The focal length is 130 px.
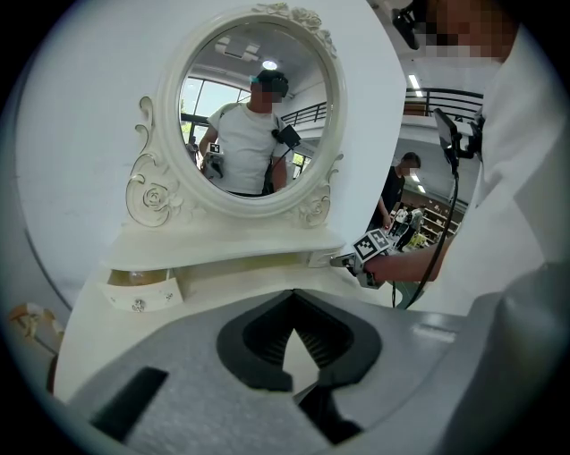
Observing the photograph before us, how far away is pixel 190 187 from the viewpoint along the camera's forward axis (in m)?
0.291

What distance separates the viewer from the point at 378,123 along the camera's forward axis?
577 mm

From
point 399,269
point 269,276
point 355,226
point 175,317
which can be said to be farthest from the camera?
point 355,226

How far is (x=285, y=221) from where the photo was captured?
0.506 metres

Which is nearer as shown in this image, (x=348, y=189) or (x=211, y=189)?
(x=211, y=189)

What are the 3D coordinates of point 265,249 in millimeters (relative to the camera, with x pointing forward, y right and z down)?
(381, -56, 64)

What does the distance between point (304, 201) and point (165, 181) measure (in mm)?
439

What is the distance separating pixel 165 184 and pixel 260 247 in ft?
0.999

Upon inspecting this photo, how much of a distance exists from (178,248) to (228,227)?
0.157 metres

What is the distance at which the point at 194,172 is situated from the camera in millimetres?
281

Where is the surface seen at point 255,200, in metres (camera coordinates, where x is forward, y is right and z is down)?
(0.408, -0.091, -0.083)

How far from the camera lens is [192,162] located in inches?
10.67

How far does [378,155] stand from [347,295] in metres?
0.837

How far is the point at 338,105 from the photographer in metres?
0.382

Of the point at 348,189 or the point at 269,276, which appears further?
the point at 348,189

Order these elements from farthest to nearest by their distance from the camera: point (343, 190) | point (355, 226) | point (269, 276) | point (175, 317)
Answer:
point (355, 226) > point (343, 190) > point (269, 276) > point (175, 317)

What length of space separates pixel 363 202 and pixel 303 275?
0.657m

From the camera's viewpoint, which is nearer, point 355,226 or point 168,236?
point 168,236

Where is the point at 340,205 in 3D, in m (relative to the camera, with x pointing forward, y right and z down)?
(0.664, 0.287, -0.116)

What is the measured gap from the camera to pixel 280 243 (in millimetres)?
430

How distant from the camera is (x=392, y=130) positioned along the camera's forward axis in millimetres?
685

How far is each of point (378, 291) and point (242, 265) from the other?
549 millimetres

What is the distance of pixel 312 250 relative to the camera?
17.82 inches
